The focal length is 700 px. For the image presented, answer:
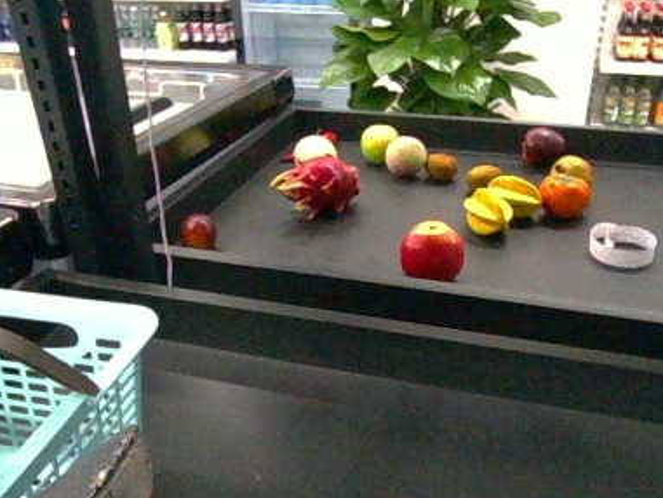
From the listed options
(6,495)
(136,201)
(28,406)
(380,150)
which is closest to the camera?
(6,495)

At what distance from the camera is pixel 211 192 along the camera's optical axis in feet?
4.267

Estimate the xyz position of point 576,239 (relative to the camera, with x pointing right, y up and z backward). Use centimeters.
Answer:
(39.9, 1.5, -111.2)

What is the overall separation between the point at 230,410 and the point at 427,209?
0.596 meters

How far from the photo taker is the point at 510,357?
2.455 feet

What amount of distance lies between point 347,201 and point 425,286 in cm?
42.2

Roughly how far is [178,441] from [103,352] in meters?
0.161

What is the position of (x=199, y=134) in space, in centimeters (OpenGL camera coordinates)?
(-25.4, 21.9, -136.2)

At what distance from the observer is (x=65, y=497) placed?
8.0cm

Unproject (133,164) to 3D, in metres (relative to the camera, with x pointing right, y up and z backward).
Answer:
(-0.257, 0.109, -0.917)

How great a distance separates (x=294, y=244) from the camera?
1140 mm

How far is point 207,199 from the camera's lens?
128.8 centimetres

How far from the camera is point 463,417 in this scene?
75.1cm

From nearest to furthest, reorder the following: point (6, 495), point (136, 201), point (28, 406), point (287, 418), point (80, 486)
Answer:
point (80, 486) < point (6, 495) < point (28, 406) < point (287, 418) < point (136, 201)

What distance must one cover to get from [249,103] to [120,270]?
2.225 ft

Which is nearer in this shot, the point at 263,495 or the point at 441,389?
the point at 263,495

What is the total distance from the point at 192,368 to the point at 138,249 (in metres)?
0.190

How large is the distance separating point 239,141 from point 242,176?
96 mm

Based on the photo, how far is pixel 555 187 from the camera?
116.5cm

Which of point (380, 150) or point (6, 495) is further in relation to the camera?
point (380, 150)

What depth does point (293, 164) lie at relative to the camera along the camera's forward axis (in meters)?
1.468

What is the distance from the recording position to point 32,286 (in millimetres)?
902
